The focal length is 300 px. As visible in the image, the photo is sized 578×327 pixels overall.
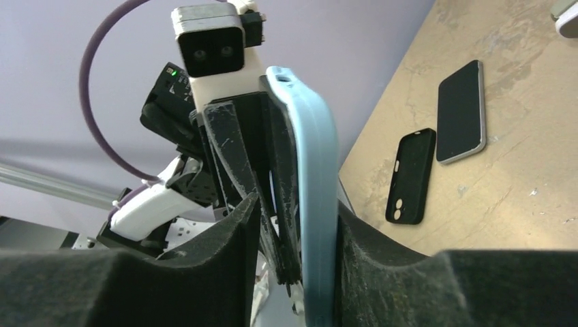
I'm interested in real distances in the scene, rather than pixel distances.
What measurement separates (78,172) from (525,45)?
0.906 meters

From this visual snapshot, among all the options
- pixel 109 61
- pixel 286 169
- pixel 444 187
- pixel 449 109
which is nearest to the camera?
pixel 286 169

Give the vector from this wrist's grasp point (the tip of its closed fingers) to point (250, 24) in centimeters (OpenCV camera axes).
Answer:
(-2.7, -10.8, 3.9)

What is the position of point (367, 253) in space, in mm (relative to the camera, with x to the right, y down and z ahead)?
(18, 21, 73)

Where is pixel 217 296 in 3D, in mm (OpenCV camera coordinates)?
(-17, 29, 66)

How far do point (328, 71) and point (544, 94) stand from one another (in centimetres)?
40.9

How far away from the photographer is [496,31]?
399mm

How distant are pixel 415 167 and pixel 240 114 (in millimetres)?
339

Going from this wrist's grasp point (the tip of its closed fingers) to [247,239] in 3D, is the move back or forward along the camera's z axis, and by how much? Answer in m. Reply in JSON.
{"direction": "back", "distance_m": 0.044}

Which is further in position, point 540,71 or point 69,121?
point 69,121

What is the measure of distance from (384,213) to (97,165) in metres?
0.676

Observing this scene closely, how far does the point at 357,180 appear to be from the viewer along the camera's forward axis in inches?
24.87

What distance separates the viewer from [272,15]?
0.586 meters

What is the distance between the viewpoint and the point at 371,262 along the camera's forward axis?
0.063 m

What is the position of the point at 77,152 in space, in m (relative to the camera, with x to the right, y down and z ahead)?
(-0.517, -0.039, 0.696)

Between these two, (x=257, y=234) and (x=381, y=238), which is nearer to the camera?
(x=381, y=238)

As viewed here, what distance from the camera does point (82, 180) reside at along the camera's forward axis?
2.412ft

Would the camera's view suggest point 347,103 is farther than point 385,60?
Yes

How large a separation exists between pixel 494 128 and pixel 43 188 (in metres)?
0.933

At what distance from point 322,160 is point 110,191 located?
2.703 ft

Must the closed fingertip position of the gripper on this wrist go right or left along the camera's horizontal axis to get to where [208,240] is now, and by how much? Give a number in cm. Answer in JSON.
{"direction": "left", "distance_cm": 2.4}

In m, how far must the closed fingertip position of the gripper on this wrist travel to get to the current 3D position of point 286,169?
0.044

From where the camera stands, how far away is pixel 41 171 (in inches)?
28.12

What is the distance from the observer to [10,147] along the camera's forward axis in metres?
0.677

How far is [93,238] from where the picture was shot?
1074mm

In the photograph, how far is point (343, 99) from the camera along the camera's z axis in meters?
0.679

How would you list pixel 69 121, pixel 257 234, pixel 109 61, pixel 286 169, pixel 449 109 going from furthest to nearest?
pixel 69 121 > pixel 109 61 > pixel 449 109 > pixel 286 169 > pixel 257 234
